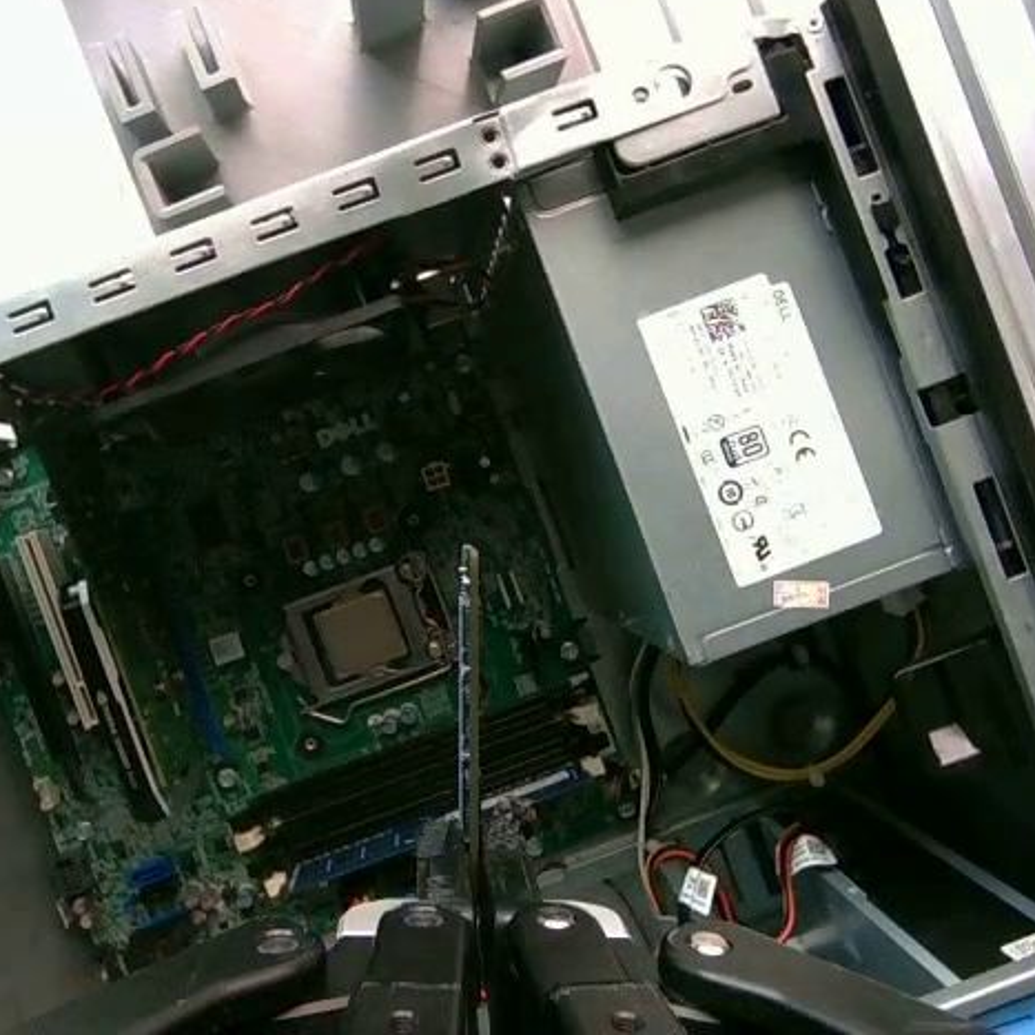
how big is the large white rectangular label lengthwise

7.8 cm

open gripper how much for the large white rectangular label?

4.1 cm

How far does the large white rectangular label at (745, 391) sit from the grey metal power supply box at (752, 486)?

2.6 cm

